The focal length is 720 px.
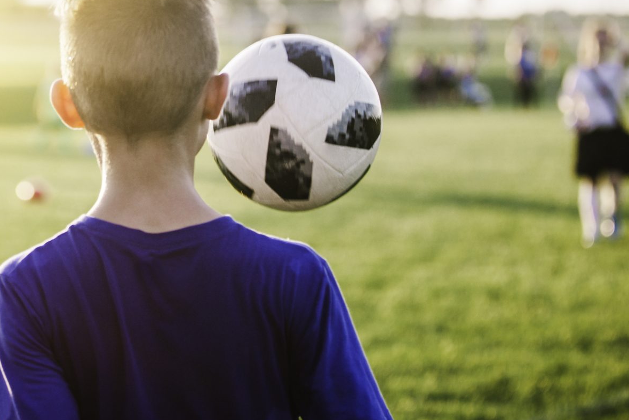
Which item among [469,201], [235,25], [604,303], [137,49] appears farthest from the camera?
[235,25]

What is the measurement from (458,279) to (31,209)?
220 inches

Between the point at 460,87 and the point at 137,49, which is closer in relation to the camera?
the point at 137,49

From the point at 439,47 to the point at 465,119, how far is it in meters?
21.2

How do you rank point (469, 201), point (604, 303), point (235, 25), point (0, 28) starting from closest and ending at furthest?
point (604, 303) → point (469, 201) → point (0, 28) → point (235, 25)

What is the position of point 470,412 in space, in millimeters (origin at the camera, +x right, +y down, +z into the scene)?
(859, 1123, 4221)

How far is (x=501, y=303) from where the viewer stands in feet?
19.9

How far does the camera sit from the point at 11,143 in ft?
53.5

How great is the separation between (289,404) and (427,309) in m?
4.42

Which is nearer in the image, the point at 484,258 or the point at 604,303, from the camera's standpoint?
the point at 604,303

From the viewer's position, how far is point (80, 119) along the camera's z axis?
58.9 inches

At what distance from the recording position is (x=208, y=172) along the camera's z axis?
492 inches

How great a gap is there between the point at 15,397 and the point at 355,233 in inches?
274

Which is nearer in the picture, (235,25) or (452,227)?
(452,227)

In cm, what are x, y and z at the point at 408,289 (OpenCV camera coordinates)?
(79, 67, 634)

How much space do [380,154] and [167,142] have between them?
42.8ft

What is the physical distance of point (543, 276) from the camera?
683 centimetres

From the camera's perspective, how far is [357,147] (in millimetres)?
2171

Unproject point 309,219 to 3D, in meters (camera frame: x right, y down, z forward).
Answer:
(-0.08, 0.12, 9.09)

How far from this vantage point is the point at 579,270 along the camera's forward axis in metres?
7.01

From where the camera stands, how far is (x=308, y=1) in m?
53.6

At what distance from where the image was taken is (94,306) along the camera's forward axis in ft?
4.64

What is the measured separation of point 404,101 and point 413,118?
678 centimetres
